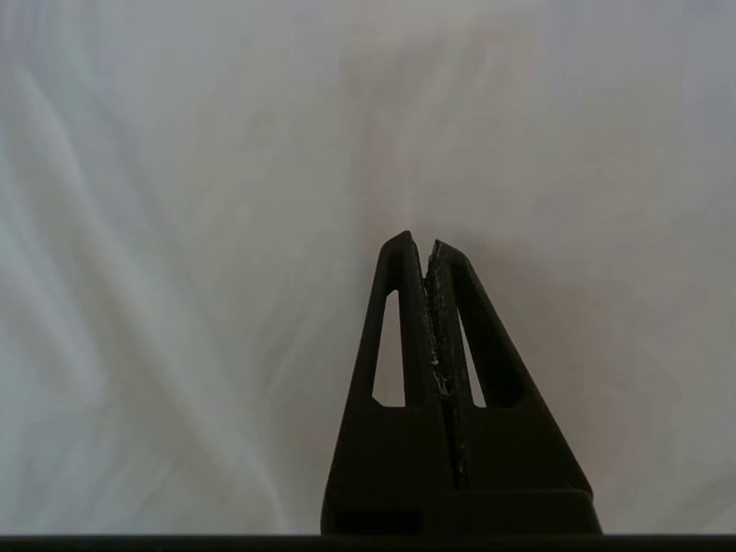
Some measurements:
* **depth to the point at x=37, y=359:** 0.165 meters
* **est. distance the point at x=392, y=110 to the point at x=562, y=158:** 0.053 meters
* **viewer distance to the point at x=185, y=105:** 0.157 meters
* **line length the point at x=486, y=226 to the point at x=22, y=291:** 0.149 meters
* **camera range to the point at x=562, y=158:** 0.146 meters
